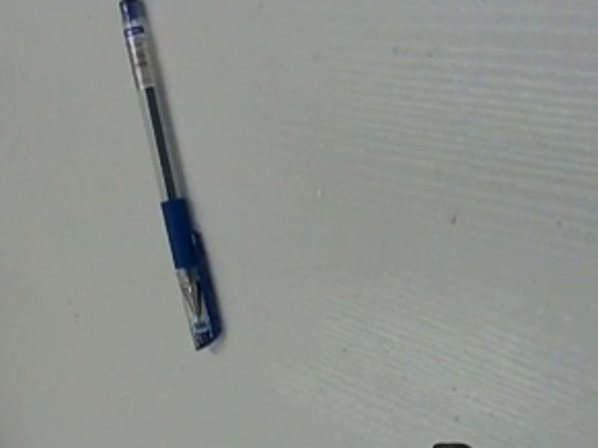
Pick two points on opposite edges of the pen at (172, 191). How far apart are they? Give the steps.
Real span ≈ 14.6 cm
Opposite edges: (125, 1), (210, 344)
Span in pixels = √((210 - 125)² + (344 - 1)²) = 353 px
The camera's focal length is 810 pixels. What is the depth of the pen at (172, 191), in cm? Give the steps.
Depth = focal length · real span / span in pixels = 810 · 14.6 / 353 = 33.5 cm
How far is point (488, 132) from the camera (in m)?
0.243
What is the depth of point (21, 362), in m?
0.473
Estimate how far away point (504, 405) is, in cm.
26.2
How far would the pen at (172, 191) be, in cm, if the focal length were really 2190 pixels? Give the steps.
Depth = focal length · real span / span in pixels = 2190 · 14.6 / 353 = 90.6 cm
